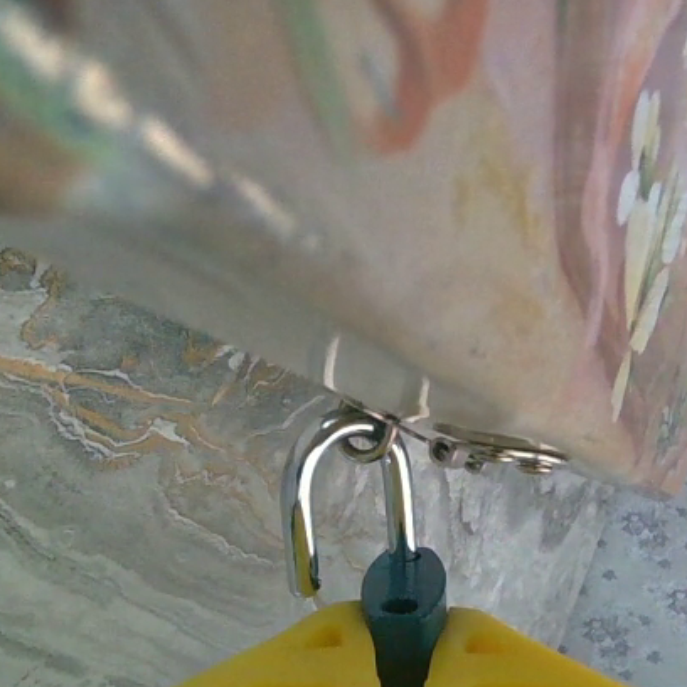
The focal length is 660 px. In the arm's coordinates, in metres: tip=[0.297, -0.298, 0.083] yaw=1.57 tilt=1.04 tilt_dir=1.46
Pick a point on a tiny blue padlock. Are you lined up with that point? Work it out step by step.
Tiny blue padlock: pixel (403, 590)
Spot straight below the gripper: (93, 494)
Gap right in the picture ~ 0.000 m
Gap up in the picture ~ 0.012 m (as if seen from straight overhead; perspective puts the point's pixel below the landing spot)
Picture right, in the arm's axes = (cos(yaw), sin(yaw)) = (cos(1.57), sin(1.57)) = (0.001, 1.000)
Picture up, in the arm's axes = (-sin(yaw), cos(yaw)) = (-1.000, 0.001)
Move = gap right * picture right + gap up * picture up = 0.000 * (0.001, 1.000) + 0.012 * (-1.000, 0.001) = (-0.012, 0.000) m
Target = tip + move = (0.297, -0.298) + (-0.012, 0.000) = (0.285, -0.298) m
Length of the move = sqrt((-0.012)**2 + 0.000**2) = 0.012 m
Lined up (within 0.02 m)? 0.012 < 0.02, so yes
